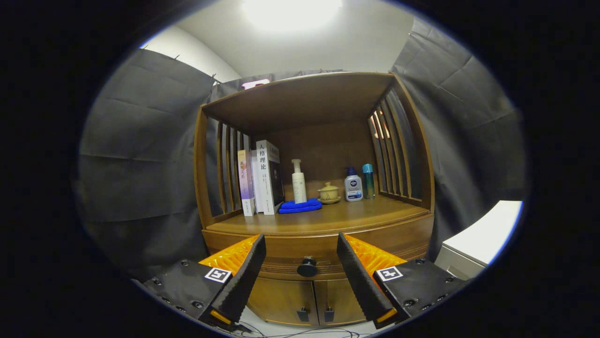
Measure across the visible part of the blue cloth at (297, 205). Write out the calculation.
Real span ≈ 13.3 cm
Edge pixels: (279, 208), (321, 203)
Span in pixels = sqrt((321 - 279)^2 + (208 - 203)^2) = 42 px
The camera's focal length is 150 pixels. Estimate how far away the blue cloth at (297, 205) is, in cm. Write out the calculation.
Distance from the camera = focal length * real span / span in pixels = 150 * 13.3 / 42 = 47.5 cm
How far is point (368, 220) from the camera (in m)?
0.287
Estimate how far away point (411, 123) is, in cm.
26.5
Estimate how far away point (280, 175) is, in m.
0.605
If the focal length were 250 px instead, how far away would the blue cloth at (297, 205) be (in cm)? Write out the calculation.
Distance from the camera = focal length * real span / span in pixels = 250 * 13.3 / 42 = 79.2 cm
